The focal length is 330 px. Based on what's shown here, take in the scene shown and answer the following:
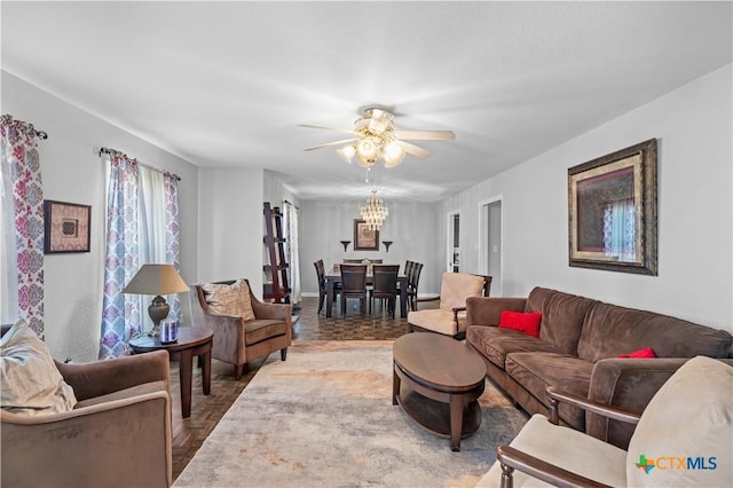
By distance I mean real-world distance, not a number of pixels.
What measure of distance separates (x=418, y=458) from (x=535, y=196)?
322 cm

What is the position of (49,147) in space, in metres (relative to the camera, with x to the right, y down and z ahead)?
(-2.28, -0.70, 2.39)

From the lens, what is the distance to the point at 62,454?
1.33 m

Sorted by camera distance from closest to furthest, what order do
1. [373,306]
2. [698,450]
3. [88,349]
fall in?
[698,450] → [88,349] → [373,306]

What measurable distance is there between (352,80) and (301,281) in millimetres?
6639

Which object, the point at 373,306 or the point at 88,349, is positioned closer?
the point at 88,349

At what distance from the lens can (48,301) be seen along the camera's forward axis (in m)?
2.39

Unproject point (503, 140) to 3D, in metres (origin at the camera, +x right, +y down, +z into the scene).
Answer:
(1.37, -1.04, 3.32)

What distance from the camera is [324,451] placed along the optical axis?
2051 millimetres

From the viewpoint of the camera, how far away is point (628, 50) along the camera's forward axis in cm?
175

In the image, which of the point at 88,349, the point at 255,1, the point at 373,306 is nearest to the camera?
the point at 255,1

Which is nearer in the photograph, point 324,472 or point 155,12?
point 155,12

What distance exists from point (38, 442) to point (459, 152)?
12.8 feet

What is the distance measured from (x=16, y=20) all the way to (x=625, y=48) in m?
3.01

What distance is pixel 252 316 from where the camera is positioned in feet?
12.2

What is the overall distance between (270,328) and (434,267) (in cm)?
580

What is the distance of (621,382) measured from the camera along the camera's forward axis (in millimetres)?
1646

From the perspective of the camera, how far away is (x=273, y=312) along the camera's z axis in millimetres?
3725

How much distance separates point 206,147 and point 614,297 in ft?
13.9

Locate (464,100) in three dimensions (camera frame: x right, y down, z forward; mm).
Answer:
(700, -1028, 2369)

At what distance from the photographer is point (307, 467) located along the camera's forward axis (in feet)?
6.25

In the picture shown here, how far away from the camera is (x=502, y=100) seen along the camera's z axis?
2.38 meters

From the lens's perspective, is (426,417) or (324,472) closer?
(324,472)
